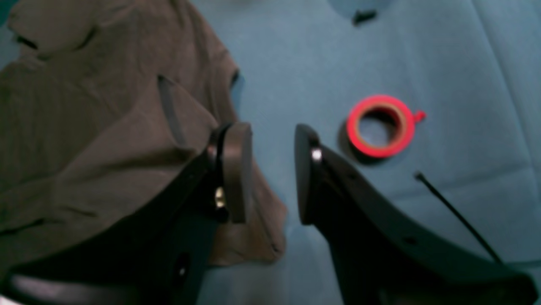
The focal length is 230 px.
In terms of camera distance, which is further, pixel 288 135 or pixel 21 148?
pixel 21 148

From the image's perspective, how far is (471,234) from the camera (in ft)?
0.558

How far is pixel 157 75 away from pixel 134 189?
117mm

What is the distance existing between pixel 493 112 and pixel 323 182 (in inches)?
6.98

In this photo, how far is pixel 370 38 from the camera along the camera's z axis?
0.643 ft

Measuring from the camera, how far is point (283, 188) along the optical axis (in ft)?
0.666

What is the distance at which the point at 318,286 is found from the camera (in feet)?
0.629

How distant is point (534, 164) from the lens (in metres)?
0.163

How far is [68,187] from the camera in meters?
0.248

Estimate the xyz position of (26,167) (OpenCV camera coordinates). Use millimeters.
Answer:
(-299, 19, 279)

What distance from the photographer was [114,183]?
0.236 meters

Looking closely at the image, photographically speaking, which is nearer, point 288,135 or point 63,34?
point 288,135

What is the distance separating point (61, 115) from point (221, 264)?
259 millimetres

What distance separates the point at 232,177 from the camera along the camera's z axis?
0.084 metres

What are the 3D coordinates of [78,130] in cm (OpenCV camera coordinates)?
(-21.9, -2.5, 26.2)

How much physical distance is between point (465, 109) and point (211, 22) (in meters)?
0.234

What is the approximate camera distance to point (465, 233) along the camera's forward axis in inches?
6.74

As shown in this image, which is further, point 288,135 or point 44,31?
point 44,31

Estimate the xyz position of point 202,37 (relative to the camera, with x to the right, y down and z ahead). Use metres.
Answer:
(-0.067, -0.113, 0.225)

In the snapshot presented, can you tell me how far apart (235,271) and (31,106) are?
1.071 ft

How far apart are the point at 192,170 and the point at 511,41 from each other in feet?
0.809
